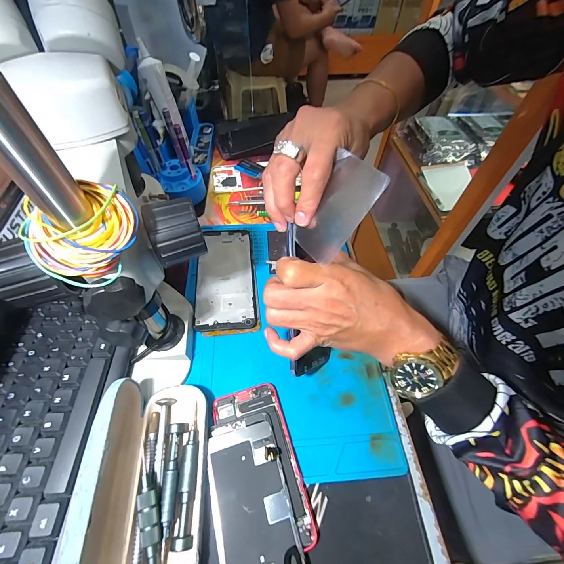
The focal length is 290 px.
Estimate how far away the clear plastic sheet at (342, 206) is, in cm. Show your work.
Opposite edges: (367, 162), (308, 255)
True size ≈ 9.2 cm
Size in pixels = √((367 - 308)² + (255 - 162)²) = 110 px
Depth = focal length · true size / size in pixels = 290 · 9.2 / 110 = 24.3 cm
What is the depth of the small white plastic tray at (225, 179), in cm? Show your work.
Opposite edges: (211, 178), (241, 178)
True size ≈ 5.5 cm
Size in pixels = 241 - 211 = 30 px
Depth = focal length · true size / size in pixels = 290 · 5.5 / 30 = 53.2 cm
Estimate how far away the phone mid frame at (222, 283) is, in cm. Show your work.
Opposite edges: (223, 231), (229, 334)
True size ≈ 13.9 cm
Size in pixels = √((229 - 223)² + (334 - 231)²) = 103 px
Depth = focal length · true size / size in pixels = 290 · 13.9 / 103 = 39.1 cm
